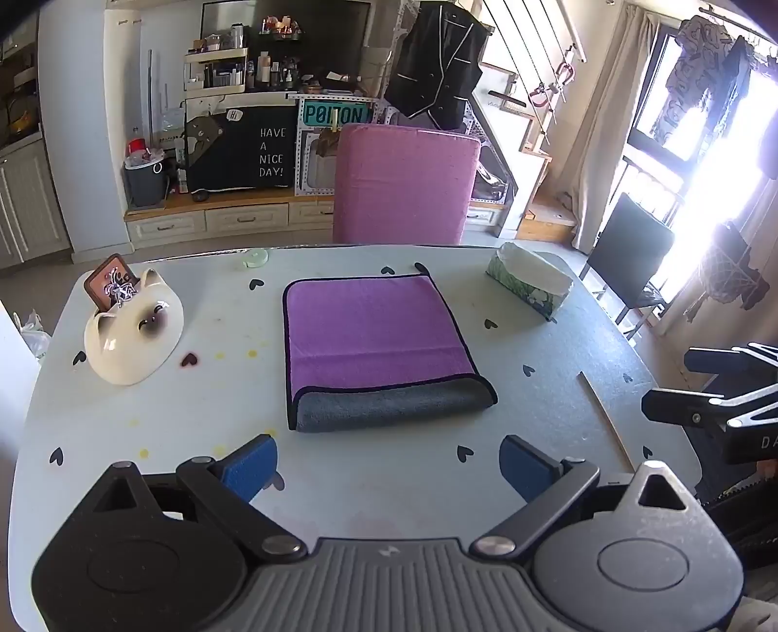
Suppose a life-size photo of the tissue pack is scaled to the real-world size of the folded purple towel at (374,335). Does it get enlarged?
yes
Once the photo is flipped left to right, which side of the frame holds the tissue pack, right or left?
left
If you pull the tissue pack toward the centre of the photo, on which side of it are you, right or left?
left
